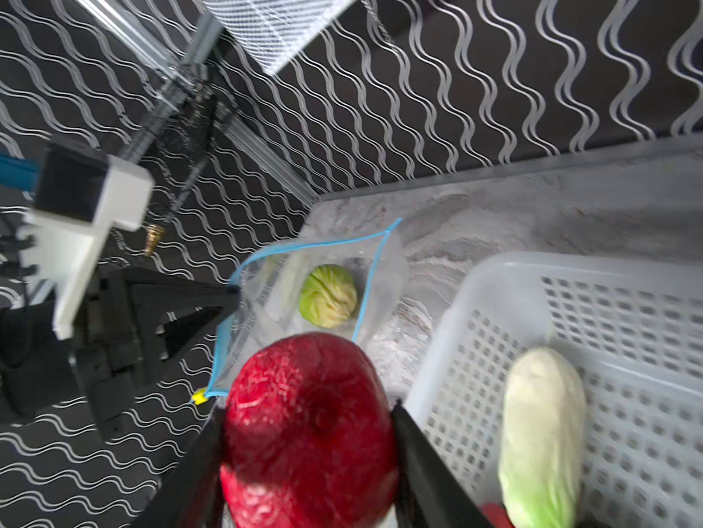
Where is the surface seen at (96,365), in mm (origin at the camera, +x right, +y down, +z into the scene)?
(-128, 48, 131)

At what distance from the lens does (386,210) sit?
1.865ft

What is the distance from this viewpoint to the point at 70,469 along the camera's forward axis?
50.2cm

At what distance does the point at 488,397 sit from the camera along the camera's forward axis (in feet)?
0.942

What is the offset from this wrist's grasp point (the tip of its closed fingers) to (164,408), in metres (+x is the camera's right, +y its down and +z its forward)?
(-0.406, 0.254, 0.518)

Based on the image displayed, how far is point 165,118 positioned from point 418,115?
1.629 ft

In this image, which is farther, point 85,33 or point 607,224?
point 85,33

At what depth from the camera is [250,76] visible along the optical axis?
21.10 inches

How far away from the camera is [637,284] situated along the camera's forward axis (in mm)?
214

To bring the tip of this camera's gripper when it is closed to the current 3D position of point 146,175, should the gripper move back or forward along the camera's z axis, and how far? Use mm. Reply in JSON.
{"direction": "forward", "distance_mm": 51}

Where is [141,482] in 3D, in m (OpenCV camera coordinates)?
(-0.457, 0.444, 0.591)

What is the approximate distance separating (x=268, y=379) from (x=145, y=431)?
733 millimetres

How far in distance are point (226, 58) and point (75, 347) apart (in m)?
0.567

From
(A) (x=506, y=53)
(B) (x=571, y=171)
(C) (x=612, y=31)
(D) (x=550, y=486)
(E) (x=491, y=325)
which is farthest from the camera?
(B) (x=571, y=171)

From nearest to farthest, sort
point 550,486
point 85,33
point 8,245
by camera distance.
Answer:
point 8,245, point 550,486, point 85,33

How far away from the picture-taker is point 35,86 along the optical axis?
0.426m

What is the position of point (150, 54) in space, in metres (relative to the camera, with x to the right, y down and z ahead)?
(-0.404, -0.394, 0.529)

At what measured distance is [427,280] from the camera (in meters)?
0.437

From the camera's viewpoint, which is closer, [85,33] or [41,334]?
[41,334]

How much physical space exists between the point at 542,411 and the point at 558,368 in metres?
0.036

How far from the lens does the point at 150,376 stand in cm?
17.5

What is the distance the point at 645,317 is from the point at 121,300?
0.338 m

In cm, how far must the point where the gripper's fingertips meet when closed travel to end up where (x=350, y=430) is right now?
2.5

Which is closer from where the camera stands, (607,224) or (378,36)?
(607,224)

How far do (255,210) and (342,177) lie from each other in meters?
0.234

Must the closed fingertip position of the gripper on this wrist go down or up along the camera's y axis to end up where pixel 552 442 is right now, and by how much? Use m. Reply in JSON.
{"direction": "down", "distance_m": 0.072}

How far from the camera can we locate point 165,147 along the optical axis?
0.570 meters
